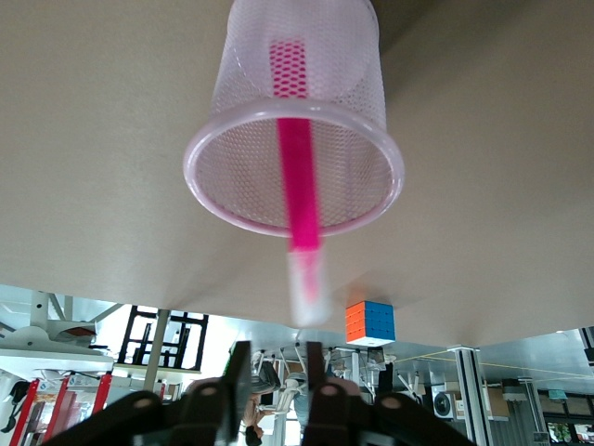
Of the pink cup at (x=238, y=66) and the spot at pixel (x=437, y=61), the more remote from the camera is the spot at pixel (x=437, y=61).
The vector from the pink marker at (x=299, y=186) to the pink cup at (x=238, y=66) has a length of 5.2 centimetres.
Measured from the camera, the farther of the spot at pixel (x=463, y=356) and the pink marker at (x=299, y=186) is the spot at pixel (x=463, y=356).
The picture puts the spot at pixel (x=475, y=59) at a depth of 19.6 centimetres.
